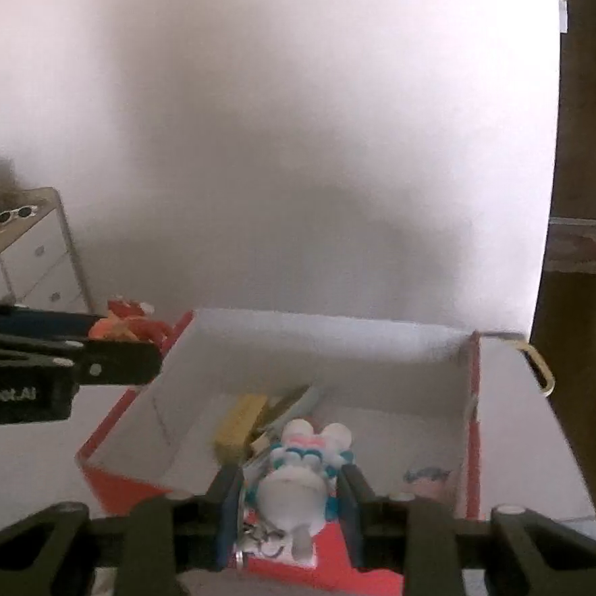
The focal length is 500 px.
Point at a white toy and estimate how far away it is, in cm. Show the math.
Pixel: (293, 495)
Opposite edges: (267, 474), (332, 498)
Apparent size = √((332 − 267)² + (498 − 474)²) = 69 px
Real size ≈ 2.0 cm
Depth = focal length × real size ÷ apparent size = 500 × 2.0 ÷ 69 = 14.5 cm
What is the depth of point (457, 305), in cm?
128.8
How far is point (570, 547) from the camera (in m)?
0.08
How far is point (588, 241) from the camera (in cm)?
233.3
